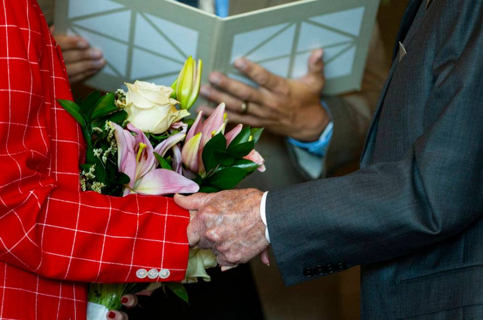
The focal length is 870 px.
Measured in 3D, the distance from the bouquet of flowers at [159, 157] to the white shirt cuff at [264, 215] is 0.17 m.
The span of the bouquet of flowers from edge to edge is 0.25 m.
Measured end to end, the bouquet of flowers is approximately 0.36 m.
